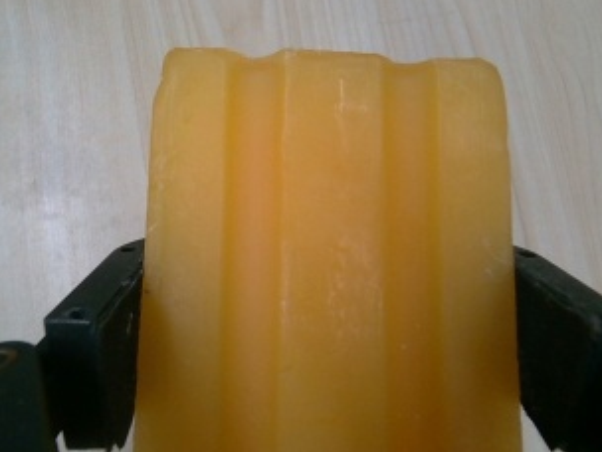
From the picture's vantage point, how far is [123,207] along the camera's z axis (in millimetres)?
200

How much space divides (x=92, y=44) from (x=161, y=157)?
17.2 centimetres

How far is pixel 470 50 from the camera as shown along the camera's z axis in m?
0.24

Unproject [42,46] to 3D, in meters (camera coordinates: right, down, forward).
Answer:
(-0.128, -0.089, 0.206)

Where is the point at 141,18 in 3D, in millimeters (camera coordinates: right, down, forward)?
(-82, -106, 216)

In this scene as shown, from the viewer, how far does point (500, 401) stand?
0.08 metres

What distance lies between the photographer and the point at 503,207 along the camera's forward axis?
0.08 meters

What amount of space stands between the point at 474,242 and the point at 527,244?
174 mm

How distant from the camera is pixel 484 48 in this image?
243 mm

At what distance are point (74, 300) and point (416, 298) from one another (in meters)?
0.06

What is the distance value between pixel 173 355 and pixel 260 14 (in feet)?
0.66

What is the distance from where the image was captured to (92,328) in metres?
0.06

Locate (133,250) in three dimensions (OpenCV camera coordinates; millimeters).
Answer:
(-34, 5, 86)

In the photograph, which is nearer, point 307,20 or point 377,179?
point 377,179

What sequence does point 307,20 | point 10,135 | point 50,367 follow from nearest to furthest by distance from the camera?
point 50,367 → point 10,135 → point 307,20

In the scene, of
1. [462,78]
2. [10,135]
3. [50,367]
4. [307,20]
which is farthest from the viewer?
[307,20]

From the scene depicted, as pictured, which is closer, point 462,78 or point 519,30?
point 462,78

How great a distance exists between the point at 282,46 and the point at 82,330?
0.20 m

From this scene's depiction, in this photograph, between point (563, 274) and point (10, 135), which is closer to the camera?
point (563, 274)

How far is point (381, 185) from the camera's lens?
0.259 feet

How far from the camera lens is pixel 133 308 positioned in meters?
0.07

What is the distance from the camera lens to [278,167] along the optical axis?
7.7cm

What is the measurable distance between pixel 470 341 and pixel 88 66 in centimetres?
21.3
